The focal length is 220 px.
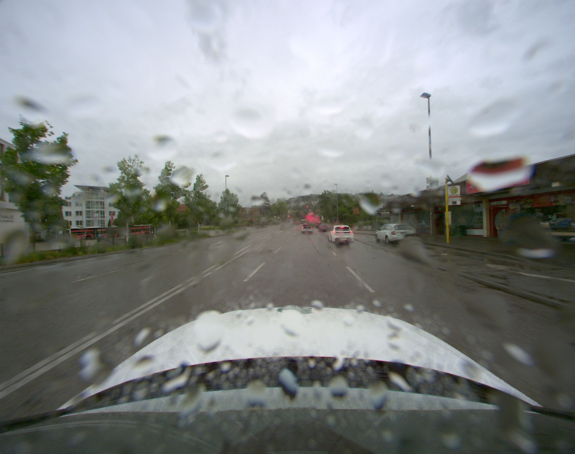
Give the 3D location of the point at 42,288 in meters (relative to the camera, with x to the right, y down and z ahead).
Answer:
(-6.28, 1.56, 5.42)

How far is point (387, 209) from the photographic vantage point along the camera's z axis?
25502 mm

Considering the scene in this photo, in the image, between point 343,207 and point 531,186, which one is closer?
point 531,186

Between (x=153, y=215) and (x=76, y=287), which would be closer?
(x=76, y=287)

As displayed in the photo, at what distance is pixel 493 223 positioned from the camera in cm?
1541

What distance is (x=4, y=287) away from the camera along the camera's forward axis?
5.44 metres

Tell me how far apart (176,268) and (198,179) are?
1980 centimetres

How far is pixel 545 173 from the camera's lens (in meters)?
10.6

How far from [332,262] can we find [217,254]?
6.13 metres

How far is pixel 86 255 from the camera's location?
1071 cm

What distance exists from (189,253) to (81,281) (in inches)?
219

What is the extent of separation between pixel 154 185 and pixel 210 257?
13.8 meters

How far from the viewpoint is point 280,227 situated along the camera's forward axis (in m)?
48.2

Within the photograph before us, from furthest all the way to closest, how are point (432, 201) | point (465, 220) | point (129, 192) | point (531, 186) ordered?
point (432, 201) > point (465, 220) > point (129, 192) > point (531, 186)

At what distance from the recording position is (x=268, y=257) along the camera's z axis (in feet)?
32.8

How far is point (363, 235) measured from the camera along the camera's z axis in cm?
2473

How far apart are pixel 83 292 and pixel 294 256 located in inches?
283

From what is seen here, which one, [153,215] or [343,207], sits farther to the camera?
[343,207]

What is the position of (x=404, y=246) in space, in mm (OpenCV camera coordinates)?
(7106, 1309, 13526)

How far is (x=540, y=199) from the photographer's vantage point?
1262cm

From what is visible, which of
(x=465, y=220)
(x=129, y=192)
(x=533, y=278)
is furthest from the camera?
(x=465, y=220)

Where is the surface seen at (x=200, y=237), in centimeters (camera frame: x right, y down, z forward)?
(-1006, 126, 2390)

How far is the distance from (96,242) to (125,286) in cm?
1033
